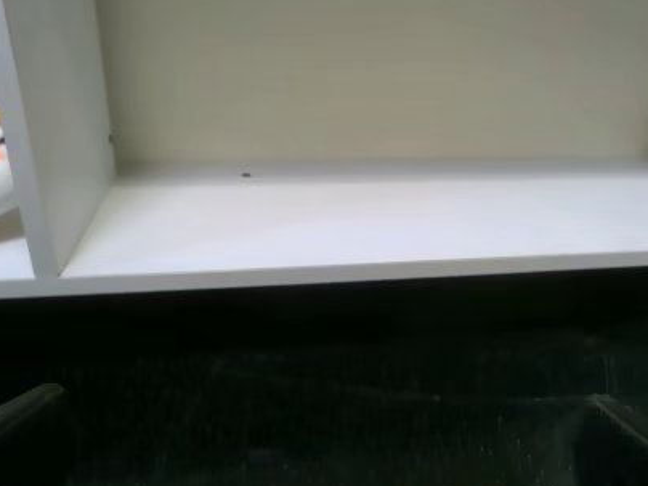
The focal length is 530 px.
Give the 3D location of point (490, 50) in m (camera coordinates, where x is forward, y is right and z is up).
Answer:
(0.473, 0.151, 0.175)

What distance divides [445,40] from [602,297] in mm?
266

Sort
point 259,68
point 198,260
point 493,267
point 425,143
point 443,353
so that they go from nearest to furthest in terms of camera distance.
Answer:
point 198,260 < point 493,267 < point 443,353 < point 259,68 < point 425,143

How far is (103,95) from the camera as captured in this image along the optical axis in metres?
0.424

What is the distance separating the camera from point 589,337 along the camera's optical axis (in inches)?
16.05

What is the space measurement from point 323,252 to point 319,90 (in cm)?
19.6

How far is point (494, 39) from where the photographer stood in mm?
469

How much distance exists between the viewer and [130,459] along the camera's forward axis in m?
0.295

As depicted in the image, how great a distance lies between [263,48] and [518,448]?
1.170 feet

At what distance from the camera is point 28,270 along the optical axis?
0.981 feet

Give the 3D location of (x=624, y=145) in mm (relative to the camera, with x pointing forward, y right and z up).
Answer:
(543, 313, 102)

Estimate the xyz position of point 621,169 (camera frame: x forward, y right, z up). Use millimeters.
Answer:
(521, 297, 74)

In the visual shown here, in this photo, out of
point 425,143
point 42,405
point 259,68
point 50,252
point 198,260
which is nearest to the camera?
point 42,405

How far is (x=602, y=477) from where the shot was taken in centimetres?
8.9

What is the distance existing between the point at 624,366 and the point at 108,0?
18.89 inches

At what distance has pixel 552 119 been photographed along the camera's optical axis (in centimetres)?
51.6

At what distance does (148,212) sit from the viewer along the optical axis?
380 mm

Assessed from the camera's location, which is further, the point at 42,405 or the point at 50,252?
the point at 50,252

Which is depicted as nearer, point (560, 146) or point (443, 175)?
point (443, 175)

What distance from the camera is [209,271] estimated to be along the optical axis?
30.9cm

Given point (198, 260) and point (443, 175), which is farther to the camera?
point (443, 175)

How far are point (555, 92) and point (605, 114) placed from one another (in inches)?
2.55

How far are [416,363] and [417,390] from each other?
28 millimetres
